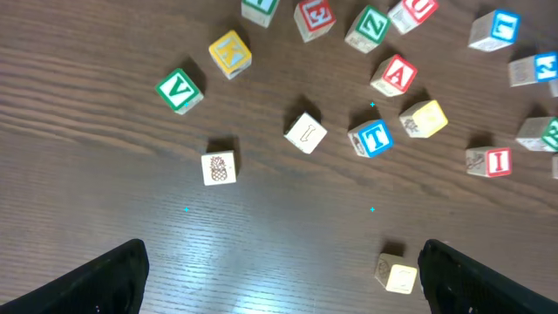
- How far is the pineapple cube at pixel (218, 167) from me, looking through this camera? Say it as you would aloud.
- two hundred seventy-two millimetres
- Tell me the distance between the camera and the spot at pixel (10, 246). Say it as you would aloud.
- two hundred eighty-two millimetres
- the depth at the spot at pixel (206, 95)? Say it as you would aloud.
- two hundred ninety-four millimetres
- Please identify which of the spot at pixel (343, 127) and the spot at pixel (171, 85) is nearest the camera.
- the spot at pixel (171, 85)
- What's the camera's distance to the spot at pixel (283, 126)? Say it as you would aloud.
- three hundred seven millimetres
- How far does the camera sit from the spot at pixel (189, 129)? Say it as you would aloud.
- two hundred ninety-five millimetres
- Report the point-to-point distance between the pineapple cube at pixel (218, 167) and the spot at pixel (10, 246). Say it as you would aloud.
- two hundred twenty-seven millimetres
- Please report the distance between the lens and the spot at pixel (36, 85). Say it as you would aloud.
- two hundred seventy-four millimetres
